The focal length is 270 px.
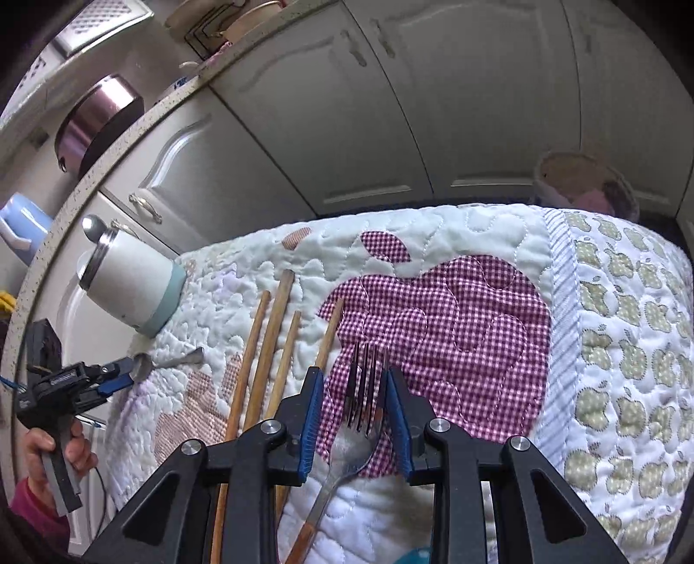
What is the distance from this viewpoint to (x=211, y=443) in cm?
15.4

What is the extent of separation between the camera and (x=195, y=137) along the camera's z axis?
1.697ft

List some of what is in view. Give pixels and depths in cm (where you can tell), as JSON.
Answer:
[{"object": "metal fork", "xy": [361, 399], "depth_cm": 12.2}, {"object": "spoon", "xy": [174, 360], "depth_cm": 21.8}, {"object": "round basket", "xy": [585, 182]}, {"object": "cup", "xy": [130, 286], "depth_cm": 22.3}]

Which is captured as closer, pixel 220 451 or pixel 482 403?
pixel 220 451

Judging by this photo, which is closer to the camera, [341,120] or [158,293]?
[158,293]

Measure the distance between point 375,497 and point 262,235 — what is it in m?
0.22

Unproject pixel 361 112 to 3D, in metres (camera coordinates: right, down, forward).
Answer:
(0.030, -0.500, 0.553)

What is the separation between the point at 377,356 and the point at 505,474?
0.08m

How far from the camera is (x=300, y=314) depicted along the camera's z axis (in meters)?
0.17

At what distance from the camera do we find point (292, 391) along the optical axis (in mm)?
145

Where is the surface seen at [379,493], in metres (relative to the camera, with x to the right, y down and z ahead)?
(0.013, 0.082, 0.098)

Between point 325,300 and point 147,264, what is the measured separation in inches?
9.34

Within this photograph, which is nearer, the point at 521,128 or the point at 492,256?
the point at 492,256

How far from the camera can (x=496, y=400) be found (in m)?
0.10

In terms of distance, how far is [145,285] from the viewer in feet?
0.78

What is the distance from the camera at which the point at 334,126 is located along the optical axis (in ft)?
2.01

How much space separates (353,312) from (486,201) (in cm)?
75.6

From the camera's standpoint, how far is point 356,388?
0.13 meters
